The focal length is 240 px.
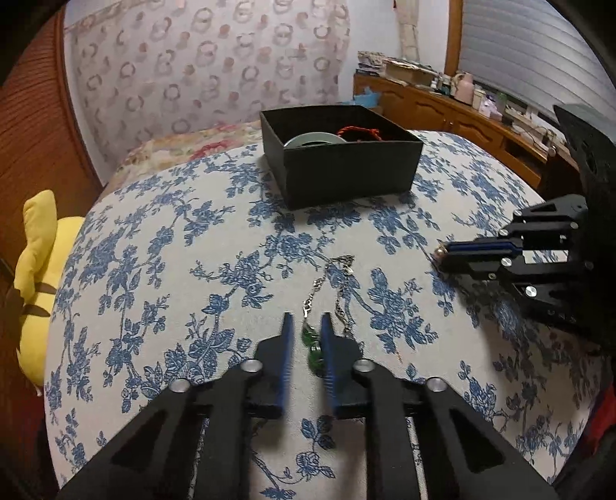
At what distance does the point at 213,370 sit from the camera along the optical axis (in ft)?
0.368

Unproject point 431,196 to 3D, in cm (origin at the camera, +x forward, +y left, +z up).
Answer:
(21.4, -12.7, 6.7)

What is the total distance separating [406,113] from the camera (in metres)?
1.381

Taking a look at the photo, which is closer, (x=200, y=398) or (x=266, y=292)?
(x=200, y=398)

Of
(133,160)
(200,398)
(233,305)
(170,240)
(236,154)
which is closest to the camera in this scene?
(200,398)

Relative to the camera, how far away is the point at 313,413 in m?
0.099

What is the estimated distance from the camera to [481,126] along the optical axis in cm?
89.9

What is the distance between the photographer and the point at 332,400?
0.069 m

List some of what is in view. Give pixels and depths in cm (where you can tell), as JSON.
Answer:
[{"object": "yellow plush toy", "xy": [36, 269]}, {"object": "cluttered wooden sideboard", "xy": [461, 108], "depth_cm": 96.4}, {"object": "patterned headboard", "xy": [191, 76], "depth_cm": 124.2}, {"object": "black open box", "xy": [343, 161], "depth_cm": 17.0}, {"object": "pale bangle", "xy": [313, 139]}]

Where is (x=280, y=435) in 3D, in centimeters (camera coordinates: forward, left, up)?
(9.2, 1.3, -8.4)

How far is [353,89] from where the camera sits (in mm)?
1796

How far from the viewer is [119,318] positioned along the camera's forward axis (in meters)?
0.127

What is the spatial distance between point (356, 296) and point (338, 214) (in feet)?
0.259

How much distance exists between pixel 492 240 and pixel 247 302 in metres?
0.168

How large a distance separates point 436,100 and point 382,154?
1.541 m

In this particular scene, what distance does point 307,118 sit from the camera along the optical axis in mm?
243

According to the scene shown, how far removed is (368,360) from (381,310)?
0.061m

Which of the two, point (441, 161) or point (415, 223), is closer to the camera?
point (415, 223)
